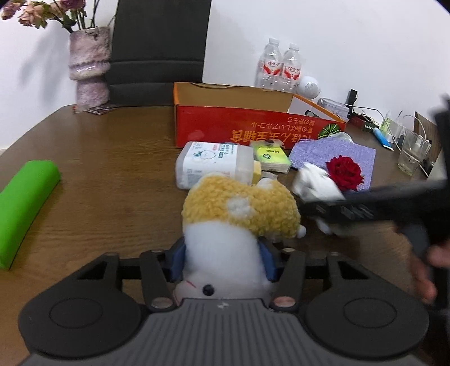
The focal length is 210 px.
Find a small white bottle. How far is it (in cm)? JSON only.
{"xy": [199, 159], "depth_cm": 21.9}
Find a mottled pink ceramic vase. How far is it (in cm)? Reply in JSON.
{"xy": [89, 45], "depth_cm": 36.1}
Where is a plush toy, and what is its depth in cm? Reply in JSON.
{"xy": [225, 214], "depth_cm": 12.3}
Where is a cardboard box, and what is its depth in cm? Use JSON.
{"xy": [210, 112], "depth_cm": 29.4}
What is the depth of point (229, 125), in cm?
31.4
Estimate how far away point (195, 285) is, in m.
0.097
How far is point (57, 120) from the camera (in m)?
0.408
